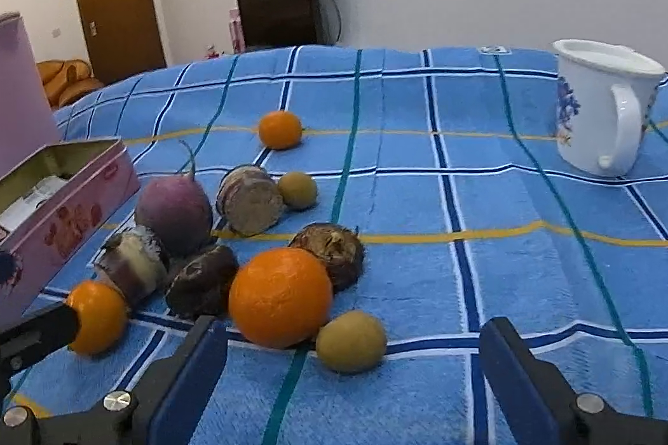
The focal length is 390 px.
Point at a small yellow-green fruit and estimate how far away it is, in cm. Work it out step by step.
Position in the image: (352, 340)
Edges: (322, 364), (382, 324)
Apparent size = sqrt((382 - 322)^2 + (364 - 324)^2) = 72 px
Real size ≈ 3.0 cm
Distance = focal length * real size / apparent size = 390 * 3.0 / 72 = 16.2 cm
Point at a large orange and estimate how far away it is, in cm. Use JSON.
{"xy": [280, 298], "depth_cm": 15.6}
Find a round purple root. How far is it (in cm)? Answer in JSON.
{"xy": [174, 212], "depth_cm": 21.3}
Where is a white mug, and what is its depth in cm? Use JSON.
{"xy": [604, 110], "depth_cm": 24.0}
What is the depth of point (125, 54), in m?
3.583
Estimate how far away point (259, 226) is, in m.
0.246
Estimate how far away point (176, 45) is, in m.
3.610
